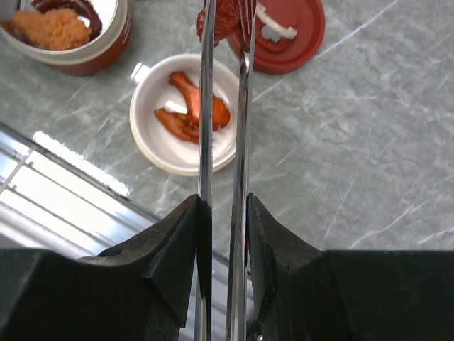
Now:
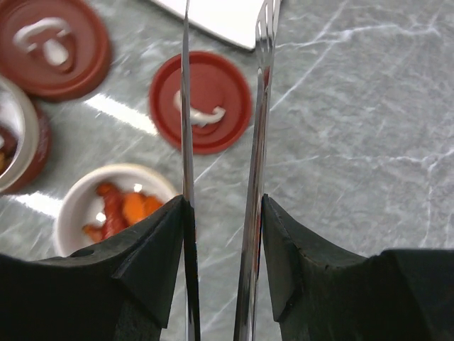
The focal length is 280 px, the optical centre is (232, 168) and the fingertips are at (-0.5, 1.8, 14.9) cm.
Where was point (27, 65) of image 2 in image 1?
out of view
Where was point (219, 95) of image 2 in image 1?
[295, 14]
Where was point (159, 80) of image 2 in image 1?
out of view
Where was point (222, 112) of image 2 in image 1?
[294, 33]
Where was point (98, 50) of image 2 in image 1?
out of view
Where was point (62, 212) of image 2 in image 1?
[135, 97]
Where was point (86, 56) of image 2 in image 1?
out of view
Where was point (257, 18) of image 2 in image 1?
out of view
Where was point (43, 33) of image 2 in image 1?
out of view
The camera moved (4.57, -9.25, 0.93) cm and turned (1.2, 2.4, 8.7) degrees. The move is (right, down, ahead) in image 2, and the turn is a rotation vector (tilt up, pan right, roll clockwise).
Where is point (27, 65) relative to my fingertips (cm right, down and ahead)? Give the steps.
In image 1: out of view, so can't triangulate
Depth by eye ≈ 27.5 cm
Right of the camera ≈ -20.4 cm
Down from the camera ≈ -10.3 cm
From the fingertips = (right, down, depth) − fingertips = (-20.4, -10.3, 27.5) − (-0.5, 1.8, 14.9) = (-19.9, -12.1, 12.6) cm
Between the fingers? no
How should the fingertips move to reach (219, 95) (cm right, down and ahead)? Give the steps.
In image 1: (295, 14)
Lens distortion: small
With the camera's turn undone = (295, 14) rotated by (-1.2, -2.4, -8.7) degrees = (259, 16)
Parallax in y = 16 − 95 = -79 px
Pixels from centre = 16 − 168 = -152 px
Depth = (focal length × move down − pixels from centre × move ahead) / parallax = (280 × (-9.25) − (-152) × 0.93) / (-79) = (-2590 − (-141.36)) / (-79) = -2448.64 / (-79) = 31.0 cm
Right of the camera = (x − centre x) × depth / focal length = (219 − 232) × 31.0 / 280 = -1.4 cm
Down from the camera = (y − centre y) × depth / focal length = (95 − 168) × 31.0 / 280 = -8.1 cm
From the fingertips = (right, down, depth) − fingertips = (-1.4, -8.1, 31.0) − (-0.5, 1.8, 14.9) = (-0.9, -9.9, 16.1) cm
Between the fingers? no
